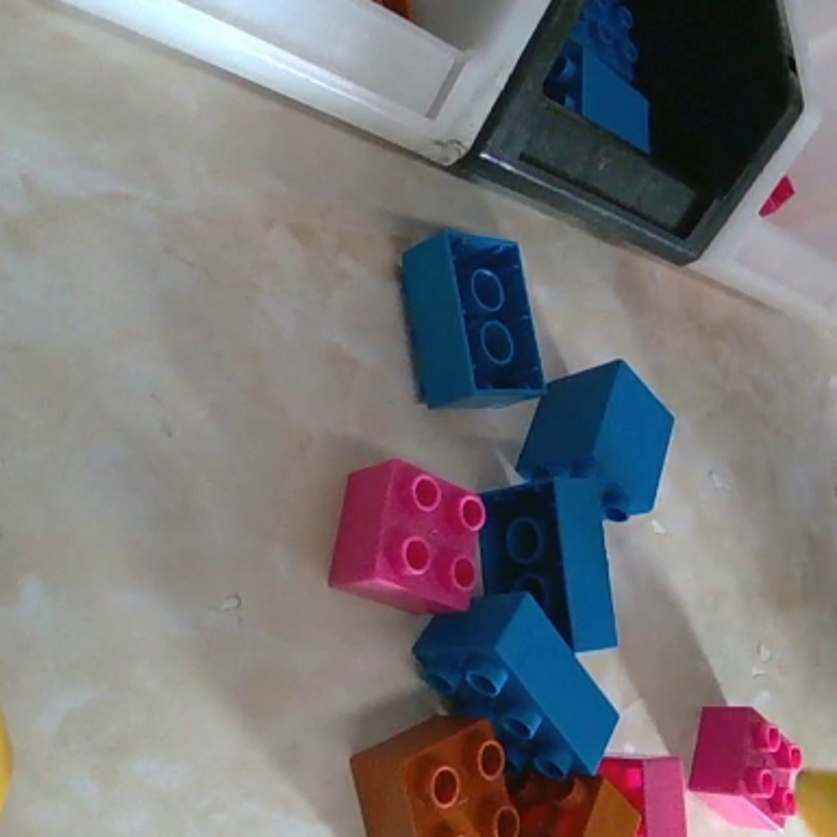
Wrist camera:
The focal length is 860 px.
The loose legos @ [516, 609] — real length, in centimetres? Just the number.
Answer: 5.2
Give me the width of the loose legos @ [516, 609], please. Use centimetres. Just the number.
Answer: 2.9
